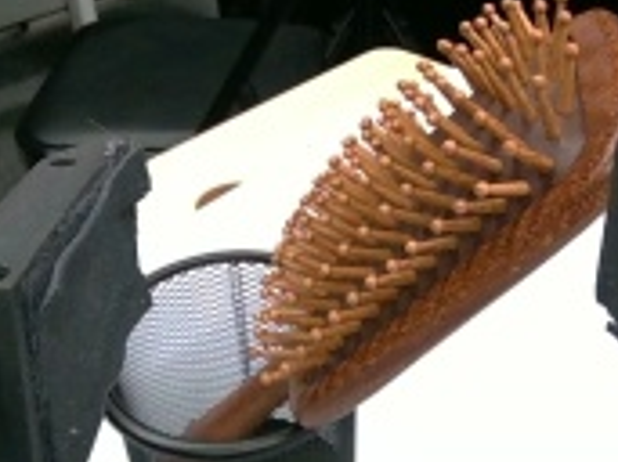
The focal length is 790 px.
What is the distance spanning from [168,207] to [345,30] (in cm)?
99.6

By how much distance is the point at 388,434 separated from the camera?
34.5 centimetres

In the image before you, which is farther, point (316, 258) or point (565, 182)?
point (316, 258)

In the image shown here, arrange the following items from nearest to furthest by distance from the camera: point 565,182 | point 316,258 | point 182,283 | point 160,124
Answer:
point 565,182 < point 316,258 < point 182,283 < point 160,124

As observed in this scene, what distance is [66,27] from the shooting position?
2201 millimetres

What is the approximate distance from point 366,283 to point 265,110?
0.441m

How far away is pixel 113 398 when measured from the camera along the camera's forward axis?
0.244 meters

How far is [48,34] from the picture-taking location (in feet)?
7.091

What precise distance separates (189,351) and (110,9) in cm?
211.8

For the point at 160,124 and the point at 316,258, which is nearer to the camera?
the point at 316,258

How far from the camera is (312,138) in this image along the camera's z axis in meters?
0.571

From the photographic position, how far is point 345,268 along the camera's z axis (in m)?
0.187

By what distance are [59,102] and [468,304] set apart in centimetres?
93.9

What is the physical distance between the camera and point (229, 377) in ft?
1.027

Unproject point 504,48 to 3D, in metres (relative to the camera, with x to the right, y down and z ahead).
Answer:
(0.044, -0.041, 0.174)

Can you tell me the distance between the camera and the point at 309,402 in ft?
0.682

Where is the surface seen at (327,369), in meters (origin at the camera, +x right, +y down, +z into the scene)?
(0.005, 0.035, 0.201)

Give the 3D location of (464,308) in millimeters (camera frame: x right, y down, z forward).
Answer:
(34, 17, 171)

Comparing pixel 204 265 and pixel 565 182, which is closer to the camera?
pixel 565 182

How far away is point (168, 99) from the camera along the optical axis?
1011 millimetres

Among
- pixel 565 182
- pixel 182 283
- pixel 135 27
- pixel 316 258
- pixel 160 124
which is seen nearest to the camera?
pixel 565 182

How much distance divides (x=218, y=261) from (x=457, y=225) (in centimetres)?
14.1

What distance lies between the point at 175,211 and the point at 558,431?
10.76 inches
